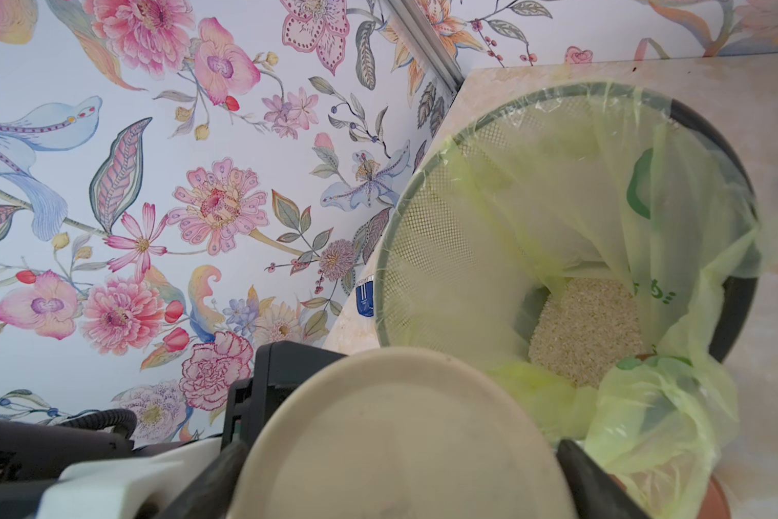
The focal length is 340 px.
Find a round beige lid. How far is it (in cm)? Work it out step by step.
Pixel: (402, 485)
Edge pixels: (243, 469), (560, 469)
Span in pixels = 560 - 243 = 317 px
Real span ≈ 7.6 cm
Distance from the camera = focal length × real span / span in pixels = 340 × 7.6 / 317 = 8.2 cm
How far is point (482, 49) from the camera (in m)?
0.653
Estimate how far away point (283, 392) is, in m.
0.152
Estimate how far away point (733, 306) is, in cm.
14.8
